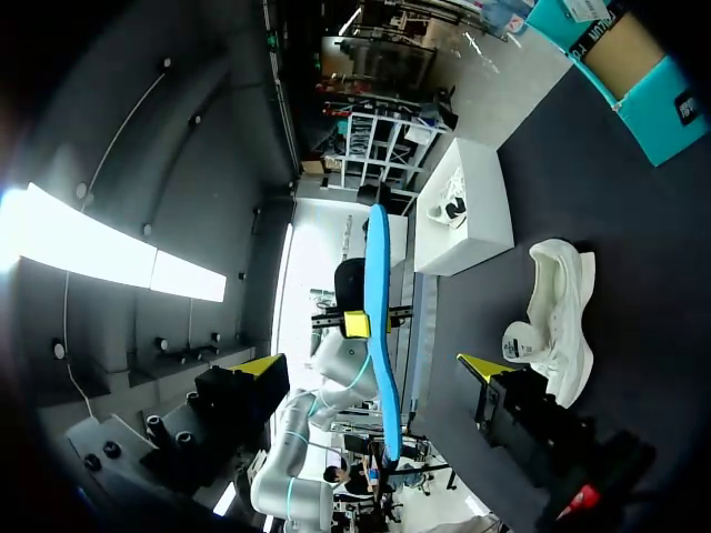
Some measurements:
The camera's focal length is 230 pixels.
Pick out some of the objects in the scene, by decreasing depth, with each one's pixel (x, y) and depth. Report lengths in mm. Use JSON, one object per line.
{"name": "white metal shelf rack", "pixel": [377, 159], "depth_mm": 4021}
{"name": "white shoe", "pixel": [451, 209], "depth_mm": 721}
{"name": "white box", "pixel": [487, 232], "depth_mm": 475}
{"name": "white shoe", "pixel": [553, 343], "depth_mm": 240}

